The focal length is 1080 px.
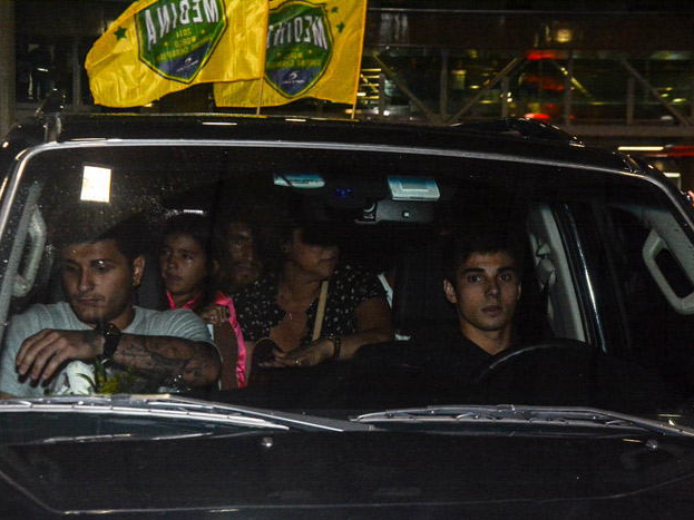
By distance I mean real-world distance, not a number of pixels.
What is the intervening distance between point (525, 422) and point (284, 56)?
5.22 m

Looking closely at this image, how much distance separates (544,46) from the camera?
1764 cm

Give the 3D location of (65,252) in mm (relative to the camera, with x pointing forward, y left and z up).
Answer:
(2349, 614, 17)

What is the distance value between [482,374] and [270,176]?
2.25 ft

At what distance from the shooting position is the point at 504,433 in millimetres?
1919

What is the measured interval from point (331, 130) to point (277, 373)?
0.57 metres

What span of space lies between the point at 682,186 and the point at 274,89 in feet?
45.7

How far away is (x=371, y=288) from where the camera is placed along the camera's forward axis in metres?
2.73

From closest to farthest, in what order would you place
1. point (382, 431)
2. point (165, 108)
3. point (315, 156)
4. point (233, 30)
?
point (382, 431) < point (315, 156) < point (233, 30) < point (165, 108)

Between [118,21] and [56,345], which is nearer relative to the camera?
[56,345]

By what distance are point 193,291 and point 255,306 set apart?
18 centimetres

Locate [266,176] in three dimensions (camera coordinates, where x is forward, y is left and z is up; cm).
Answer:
(240, 18, 19)

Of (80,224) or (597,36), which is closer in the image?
(80,224)

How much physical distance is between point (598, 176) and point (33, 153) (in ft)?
4.05

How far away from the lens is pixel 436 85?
18052 mm

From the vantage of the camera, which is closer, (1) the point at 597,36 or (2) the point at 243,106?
(2) the point at 243,106

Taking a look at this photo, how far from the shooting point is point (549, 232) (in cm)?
349

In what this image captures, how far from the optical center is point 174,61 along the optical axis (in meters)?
6.20

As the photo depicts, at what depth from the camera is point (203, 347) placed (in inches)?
95.3

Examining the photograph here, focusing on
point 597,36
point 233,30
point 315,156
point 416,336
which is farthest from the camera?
point 597,36

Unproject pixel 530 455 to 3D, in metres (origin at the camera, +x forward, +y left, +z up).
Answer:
(1.77, -0.30, -0.32)

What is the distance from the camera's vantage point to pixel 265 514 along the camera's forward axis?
4.75 ft

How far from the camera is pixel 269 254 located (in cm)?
259
